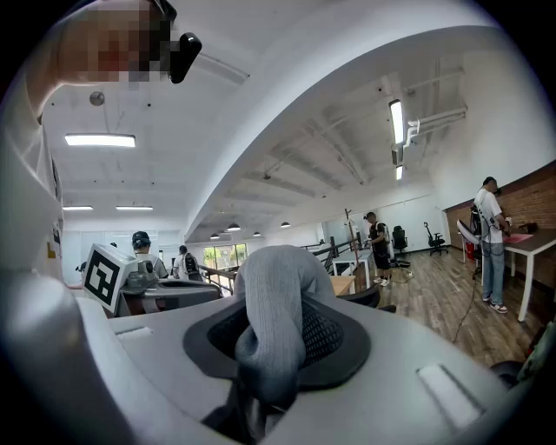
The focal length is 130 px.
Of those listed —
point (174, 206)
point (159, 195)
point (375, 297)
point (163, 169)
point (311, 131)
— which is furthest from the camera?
point (174, 206)

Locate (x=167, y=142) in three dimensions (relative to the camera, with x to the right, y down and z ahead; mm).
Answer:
(-2524, -1886, 2184)

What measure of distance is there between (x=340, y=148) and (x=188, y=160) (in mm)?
4157

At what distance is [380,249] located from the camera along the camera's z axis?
97.91 inches

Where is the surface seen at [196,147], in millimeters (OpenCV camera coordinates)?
(-1959, -1873, 2631)

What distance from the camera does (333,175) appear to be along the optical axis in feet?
16.236

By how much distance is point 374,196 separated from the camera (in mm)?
5069

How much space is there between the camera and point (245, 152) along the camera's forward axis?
3.810 ft

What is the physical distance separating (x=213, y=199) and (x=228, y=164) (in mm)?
872

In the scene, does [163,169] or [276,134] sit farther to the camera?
[163,169]

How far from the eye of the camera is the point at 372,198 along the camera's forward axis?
5.167 metres

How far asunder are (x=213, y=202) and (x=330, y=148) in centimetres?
326.0

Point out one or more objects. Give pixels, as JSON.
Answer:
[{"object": "cloth", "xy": [270, 323]}]

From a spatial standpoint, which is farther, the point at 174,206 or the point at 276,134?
the point at 174,206

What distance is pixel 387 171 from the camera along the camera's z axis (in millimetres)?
4512

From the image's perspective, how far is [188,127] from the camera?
2.021 meters

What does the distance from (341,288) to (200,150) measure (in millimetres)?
3947

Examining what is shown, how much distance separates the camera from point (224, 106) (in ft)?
5.863
